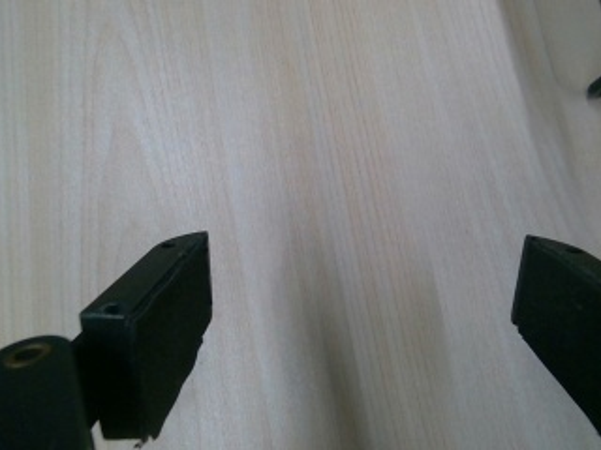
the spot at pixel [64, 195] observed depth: 155 mm
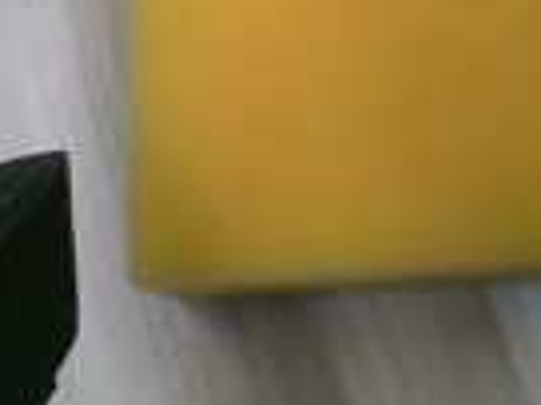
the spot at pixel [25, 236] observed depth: 84 mm
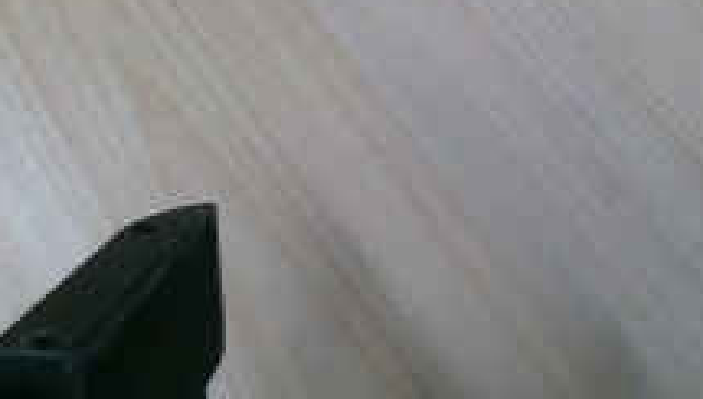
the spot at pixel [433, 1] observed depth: 149 mm
